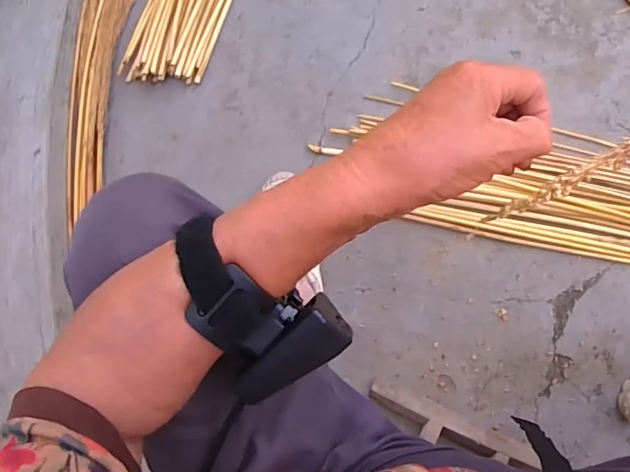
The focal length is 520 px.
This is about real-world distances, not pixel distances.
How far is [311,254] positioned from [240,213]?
3.9 centimetres

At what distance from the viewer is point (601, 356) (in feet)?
2.009

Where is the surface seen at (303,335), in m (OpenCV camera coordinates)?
(-0.007, 0.051, 0.268)

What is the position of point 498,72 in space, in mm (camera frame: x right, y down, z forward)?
(87, -83, 237)

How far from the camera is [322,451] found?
36.5 cm

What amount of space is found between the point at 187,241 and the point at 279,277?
0.049 m

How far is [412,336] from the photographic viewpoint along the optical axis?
677 millimetres

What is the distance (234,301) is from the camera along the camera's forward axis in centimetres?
24.1

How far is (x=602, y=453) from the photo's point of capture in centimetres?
60.3

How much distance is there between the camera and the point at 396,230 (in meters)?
0.691

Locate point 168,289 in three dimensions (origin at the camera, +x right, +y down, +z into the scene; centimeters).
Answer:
(-7.1, 2.4, 23.9)

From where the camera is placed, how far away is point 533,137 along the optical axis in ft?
0.760

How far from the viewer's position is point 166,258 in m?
0.245

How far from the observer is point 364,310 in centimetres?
69.9
